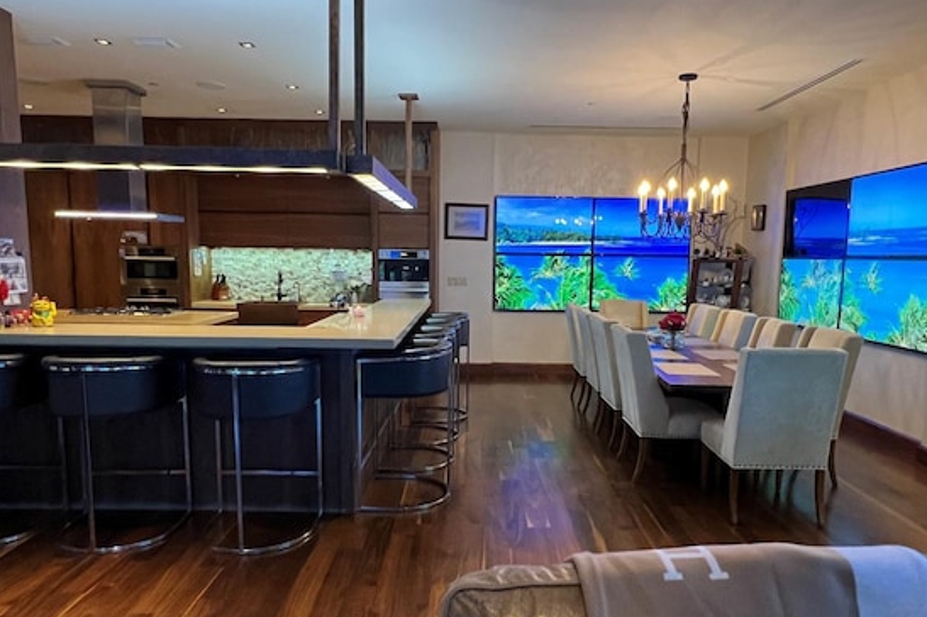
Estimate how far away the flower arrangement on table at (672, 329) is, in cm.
474.2
